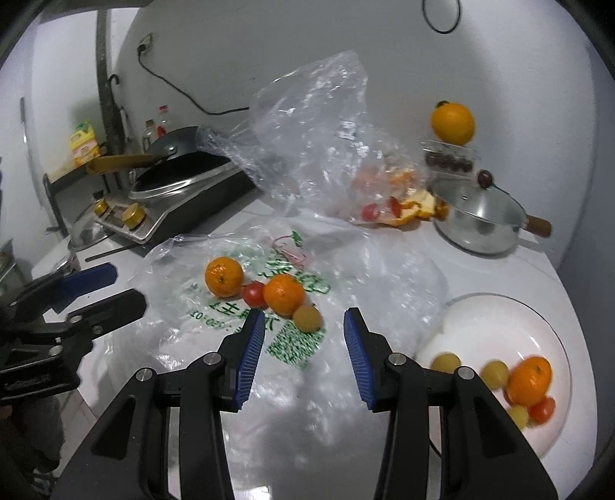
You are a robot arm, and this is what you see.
If I'm looking through this camera, how far away is the spot at 248,141? Answer in inches. Answer in a sentence.
Answer:
The photo places the spot at 248,141 at a depth of 17.8 inches.
Between the spot at 193,372 and the spot at 221,132, what's the distance? Answer in inches. Answer in a sentence.
Answer:
The spot at 221,132 lies at a distance from the spot at 193,372 of about 20.3 inches.
the depth at the spot at 193,372? Answer in inches. Answer in a sentence.
Answer:
Relative to the camera, the spot at 193,372 sits at a depth of 2.6 inches.
Okay, the spot at 221,132 versus the spot at 330,437: which one's closer to the camera? Answer in a sentence.
Answer:
Depth-wise, of the spot at 221,132 and the spot at 330,437, the nearer is the spot at 330,437.
How far off is the spot at 264,200 from whoever took this picture? Answer in inches. Answer in a sentence.
Answer:
The spot at 264,200 lies at roughly 18.9 inches from the camera.
The spot at 149,247 and the spot at 248,141: distance? Answer in inches. Answer in a sentence.
Answer:
The real-world distance between the spot at 149,247 and the spot at 248,141 is approximately 11.5 inches.
How far does the spot at 149,247 lie from the point of view of this shot? Answer in inches. Answer in a sentence.
Answer:
The distance from the camera to the spot at 149,247 is 14.6 inches.
